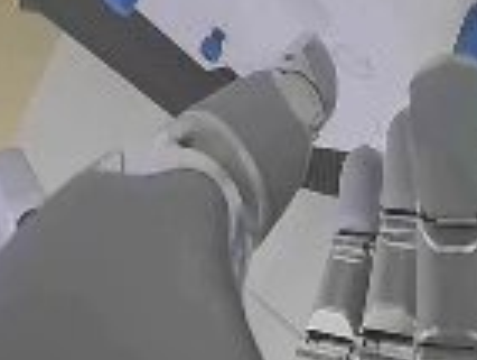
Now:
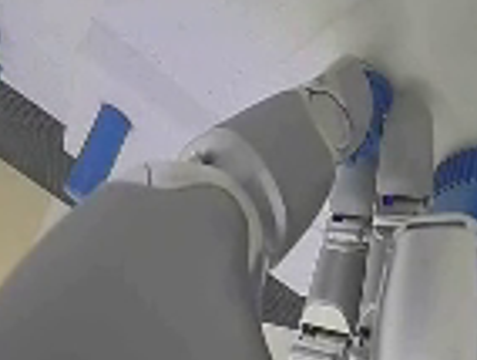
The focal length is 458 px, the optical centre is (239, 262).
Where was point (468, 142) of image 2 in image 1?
out of view
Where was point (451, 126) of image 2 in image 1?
out of view
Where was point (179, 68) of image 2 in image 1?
out of view
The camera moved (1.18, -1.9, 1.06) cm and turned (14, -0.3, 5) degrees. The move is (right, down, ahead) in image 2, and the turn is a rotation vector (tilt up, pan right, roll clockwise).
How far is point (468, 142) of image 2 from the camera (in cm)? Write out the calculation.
In image 1: out of view, so can't triangulate
Depth ≈ 11.7 cm
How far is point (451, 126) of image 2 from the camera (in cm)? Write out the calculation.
In image 1: out of view, so can't triangulate
Depth ≈ 11.5 cm
